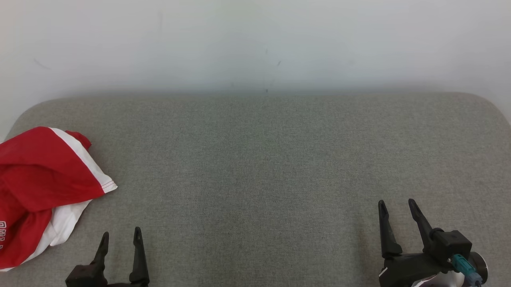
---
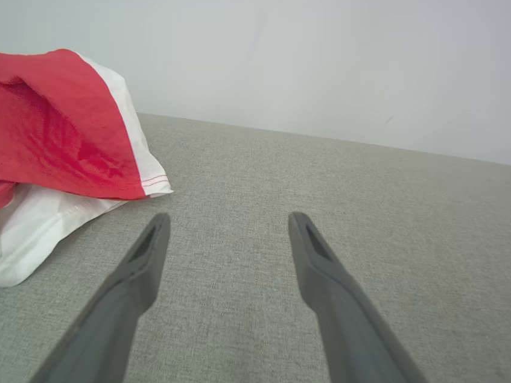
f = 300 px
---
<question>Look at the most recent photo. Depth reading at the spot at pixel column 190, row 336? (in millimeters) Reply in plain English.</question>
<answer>From where the picture was taken, the spot at pixel column 190, row 336 is about 165 mm away.</answer>
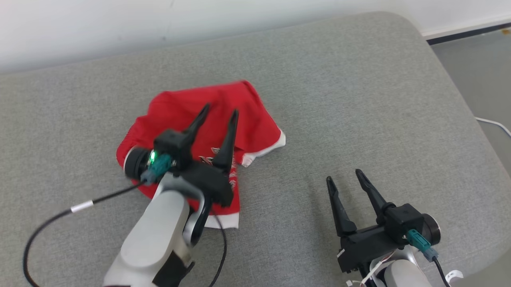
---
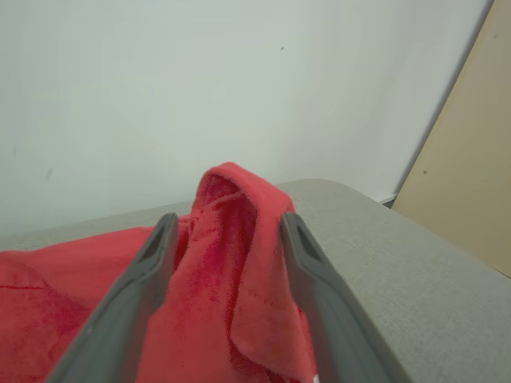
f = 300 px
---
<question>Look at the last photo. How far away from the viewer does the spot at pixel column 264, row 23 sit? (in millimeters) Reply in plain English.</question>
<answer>From the lens, the spot at pixel column 264, row 23 is about 518 mm away.</answer>
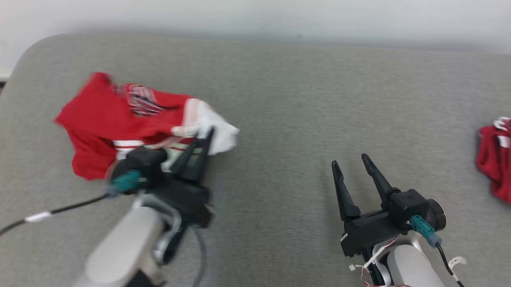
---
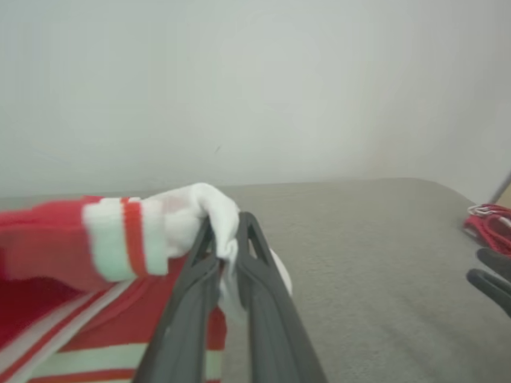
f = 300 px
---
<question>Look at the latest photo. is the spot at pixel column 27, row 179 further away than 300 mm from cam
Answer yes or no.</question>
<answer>yes</answer>
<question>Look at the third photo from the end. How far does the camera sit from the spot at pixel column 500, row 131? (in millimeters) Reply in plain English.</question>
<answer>The range from the camera to the spot at pixel column 500, row 131 is 948 mm.</answer>
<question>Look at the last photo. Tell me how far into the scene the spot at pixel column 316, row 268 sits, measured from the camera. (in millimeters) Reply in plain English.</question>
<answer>The distance from the camera to the spot at pixel column 316, row 268 is 317 mm.</answer>
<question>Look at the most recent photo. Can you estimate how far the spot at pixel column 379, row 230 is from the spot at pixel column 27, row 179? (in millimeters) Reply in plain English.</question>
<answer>The spot at pixel column 379, row 230 lies at a distance from the spot at pixel column 27, row 179 of about 528 mm.</answer>
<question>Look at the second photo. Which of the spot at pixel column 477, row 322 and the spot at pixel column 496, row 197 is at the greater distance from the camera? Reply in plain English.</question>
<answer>Between the spot at pixel column 477, row 322 and the spot at pixel column 496, row 197, the one lying at greater depth is the spot at pixel column 496, row 197.</answer>
